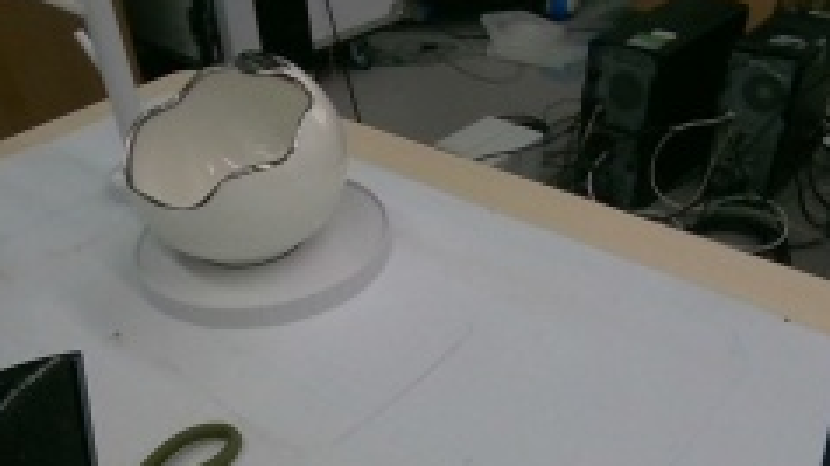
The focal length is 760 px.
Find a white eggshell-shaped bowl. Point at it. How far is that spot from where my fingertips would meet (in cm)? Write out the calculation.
Where the fingertips would meet: pixel (433, 394), depth ~ 11.2 cm
White eggshell-shaped bowl: pixel (197, 148), depth ~ 49.3 cm
Ahead = object depth - fingertip depth = 49.3 - 11.2 = 38.1 cm
Right of the fingertips ~ -12.3 cm
Down from the fingertips ~ -13.6 cm
Straight-line distance = sqrt(ahead**2 + right**2 + down**2) = sqrt(38.1**2 + (-12.3)**2 + (-13.6)**2) = 42.3 cm
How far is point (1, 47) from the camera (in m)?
1.85
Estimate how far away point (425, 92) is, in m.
2.39
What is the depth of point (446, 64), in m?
2.55
